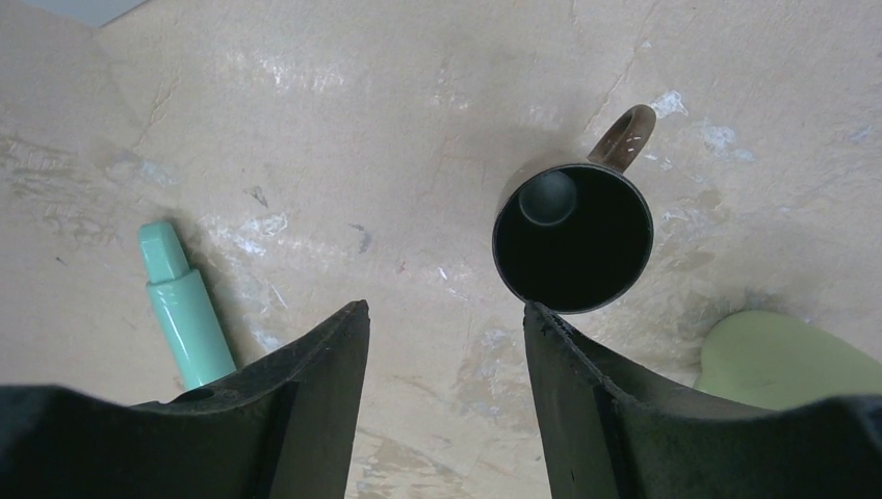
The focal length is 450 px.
Looking from the camera, on which side of the teal tube would you fail to find the brown mug, right or left?
Left
If grasping right here misses the brown mug, should the retry be further to the right or left in the camera view?
Right
If the teal tube switched sides relative to the gripper, would it end up on the camera's right?
Yes
